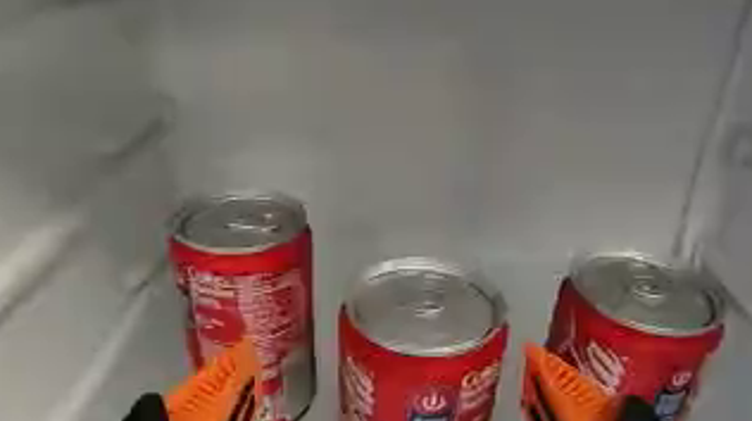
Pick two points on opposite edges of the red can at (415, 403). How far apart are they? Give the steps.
True span: about 5.2 cm
Edge pixels: (341, 403), (493, 403)
Span in the image = 493 - 341 = 152 px
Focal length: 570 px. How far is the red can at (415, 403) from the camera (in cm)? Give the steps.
Distance = focal length * true span / span in the image = 570 * 5.2 / 152 = 19.5 cm
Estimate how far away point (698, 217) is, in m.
0.410
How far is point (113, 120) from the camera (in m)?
0.311
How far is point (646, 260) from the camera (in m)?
0.223
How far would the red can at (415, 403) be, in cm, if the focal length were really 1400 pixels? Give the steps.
Distance = focal length * true span / span in the image = 1400 * 5.2 / 152 = 47.9 cm
